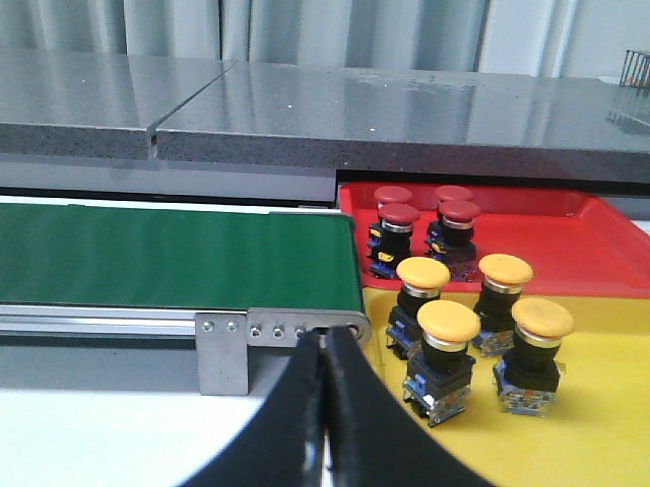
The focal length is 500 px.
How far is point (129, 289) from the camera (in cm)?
33.7
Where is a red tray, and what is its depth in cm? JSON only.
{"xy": [583, 249], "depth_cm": 56.9}
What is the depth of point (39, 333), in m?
0.329
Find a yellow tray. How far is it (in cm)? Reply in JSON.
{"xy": [592, 441], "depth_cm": 32.4}
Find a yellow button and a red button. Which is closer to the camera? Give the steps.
Yellow button: at (448, 320), depth ≈ 31.3 cm
Red button: at (398, 213), depth ≈ 45.2 cm
Depths: 31.3 < 45.2
Closer to the camera: yellow button
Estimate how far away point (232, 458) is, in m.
0.067
